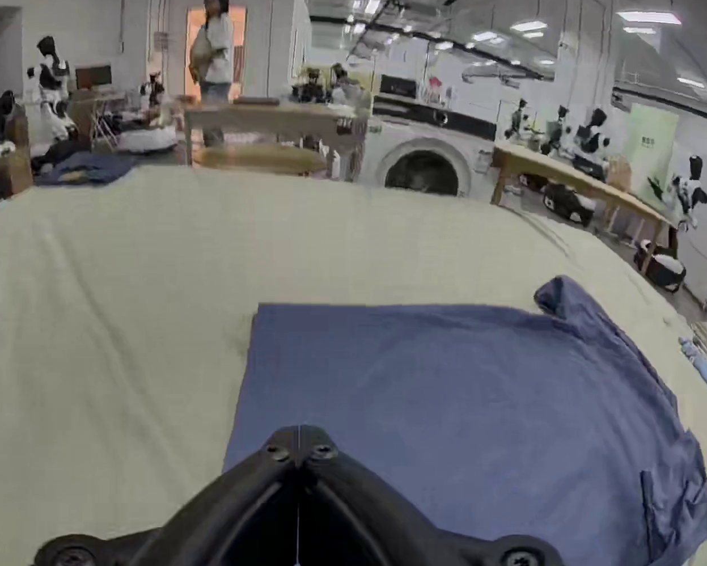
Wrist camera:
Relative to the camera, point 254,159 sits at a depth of 1.57m.
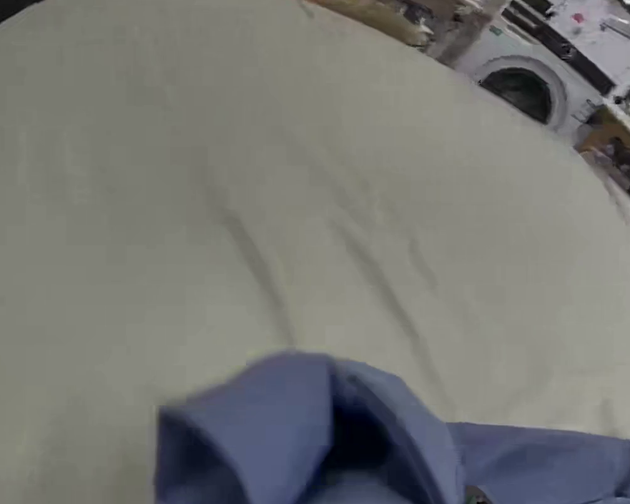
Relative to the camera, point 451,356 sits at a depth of 0.28m.
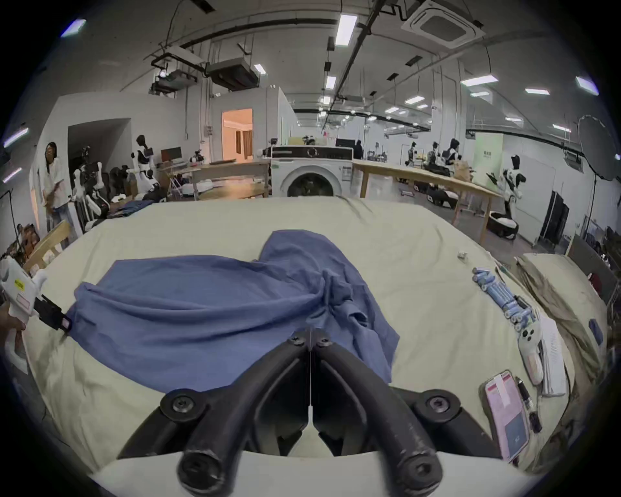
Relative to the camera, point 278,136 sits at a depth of 5.37m.
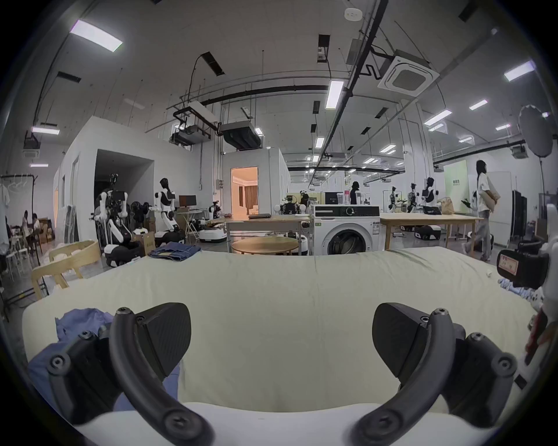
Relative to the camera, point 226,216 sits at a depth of 1.81m.
